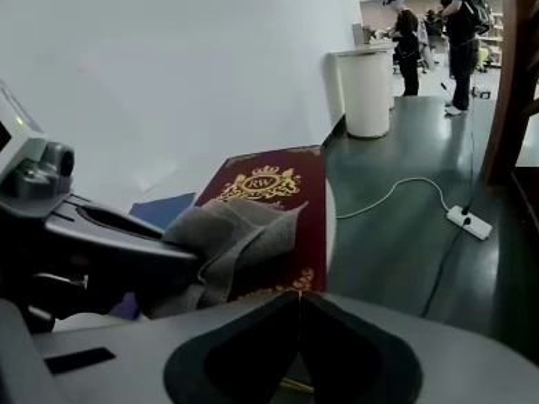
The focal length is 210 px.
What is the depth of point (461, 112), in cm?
192.1
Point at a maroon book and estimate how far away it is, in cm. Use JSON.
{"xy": [287, 178], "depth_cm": 23.9}
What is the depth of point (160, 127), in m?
0.541
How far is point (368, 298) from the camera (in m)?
0.749
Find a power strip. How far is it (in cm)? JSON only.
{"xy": [470, 222], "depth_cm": 87.4}
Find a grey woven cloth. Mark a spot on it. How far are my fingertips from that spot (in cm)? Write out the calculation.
Where the fingertips would meet: at (287, 290), depth ≈ 10.7 cm
Grey woven cloth: at (235, 235), depth ≈ 14.8 cm
Forward = object depth − fingertip depth = 14.8 − 10.7 = 4.1 cm
Right of the fingertips ≈ -4.1 cm
Down from the fingertips ≈ -2.1 cm
Total distance = √(forward² + right² + down²) = √(4.1² + (-4.1)² + (-2.1)²) = 6.2 cm
